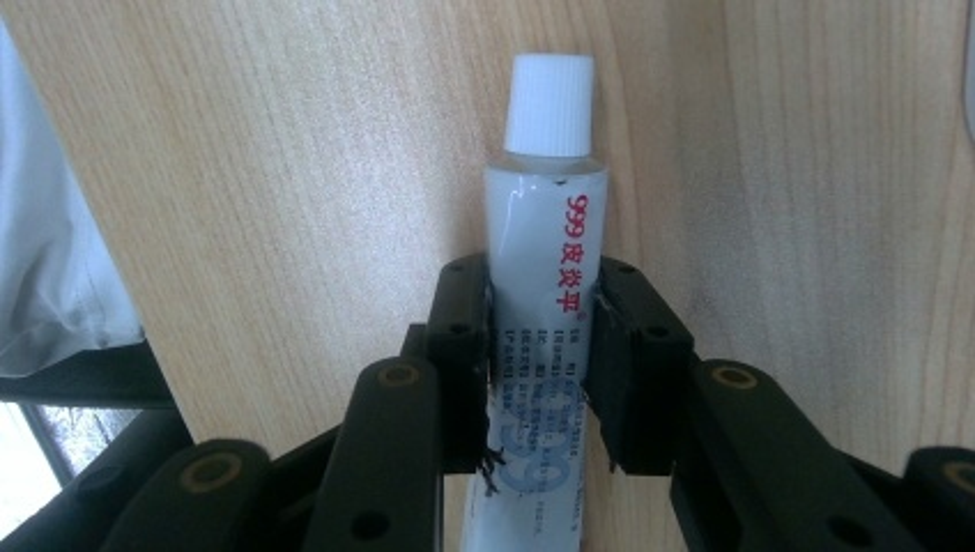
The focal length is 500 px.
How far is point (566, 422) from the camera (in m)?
0.087
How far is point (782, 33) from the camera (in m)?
0.090
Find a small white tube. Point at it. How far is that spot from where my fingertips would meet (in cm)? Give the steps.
Where the fingertips would meet: at (526, 304), depth ≈ 11.2 cm
Small white tube: at (546, 180), depth ≈ 7.2 cm
Ahead = object depth − fingertip depth = 7.2 − 11.2 = -4.0 cm
Right of the fingertips ≈ 0.0 cm
Down from the fingertips ≈ -2.0 cm
Total distance = √(ahead² + right² + down²) = √((-4.0)² + 0.0² + (-2.0)²) = 4.5 cm
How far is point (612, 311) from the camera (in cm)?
7.7
